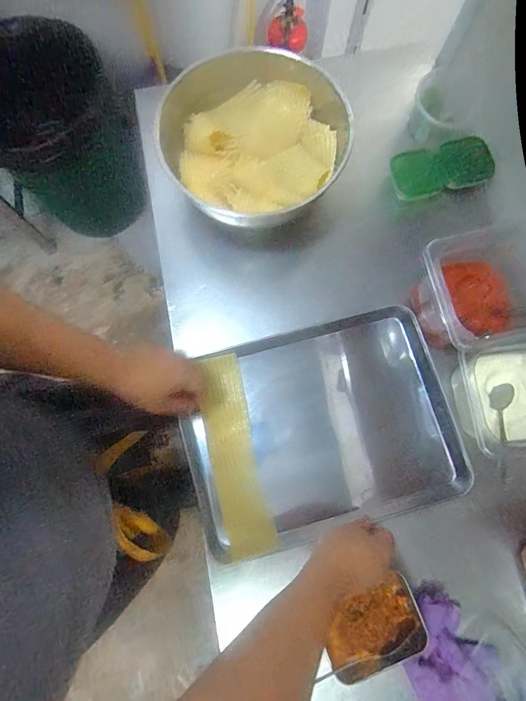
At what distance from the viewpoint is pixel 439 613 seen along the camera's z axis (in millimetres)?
512

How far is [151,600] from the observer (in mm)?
1204

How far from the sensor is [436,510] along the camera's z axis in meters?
0.65

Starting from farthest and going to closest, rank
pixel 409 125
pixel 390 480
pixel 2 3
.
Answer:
pixel 2 3
pixel 409 125
pixel 390 480

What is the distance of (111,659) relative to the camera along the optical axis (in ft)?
3.66

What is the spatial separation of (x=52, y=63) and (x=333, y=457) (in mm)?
1361

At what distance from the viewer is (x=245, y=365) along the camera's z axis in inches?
23.85

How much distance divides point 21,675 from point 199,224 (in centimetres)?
59.9

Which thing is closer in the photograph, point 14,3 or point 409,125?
point 409,125

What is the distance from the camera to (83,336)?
0.42 m

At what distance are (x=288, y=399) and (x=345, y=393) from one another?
0.09 m

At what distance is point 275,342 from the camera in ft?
1.99

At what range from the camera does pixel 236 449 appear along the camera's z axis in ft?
1.97

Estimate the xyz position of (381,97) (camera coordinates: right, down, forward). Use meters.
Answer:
(0.225, -0.482, 0.716)

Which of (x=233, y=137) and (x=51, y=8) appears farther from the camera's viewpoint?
(x=51, y=8)

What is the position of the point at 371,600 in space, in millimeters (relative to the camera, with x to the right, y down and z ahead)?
(148, 341, 511)

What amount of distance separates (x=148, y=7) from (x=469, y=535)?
1.68 m

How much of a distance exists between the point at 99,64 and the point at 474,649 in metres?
1.64

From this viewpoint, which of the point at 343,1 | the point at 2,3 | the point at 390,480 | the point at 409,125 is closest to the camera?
the point at 390,480

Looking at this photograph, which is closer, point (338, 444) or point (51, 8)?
point (338, 444)

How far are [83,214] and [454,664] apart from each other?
63.45 inches

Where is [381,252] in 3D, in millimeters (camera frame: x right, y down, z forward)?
(213, -177, 676)

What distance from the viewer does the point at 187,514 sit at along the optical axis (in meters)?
1.29
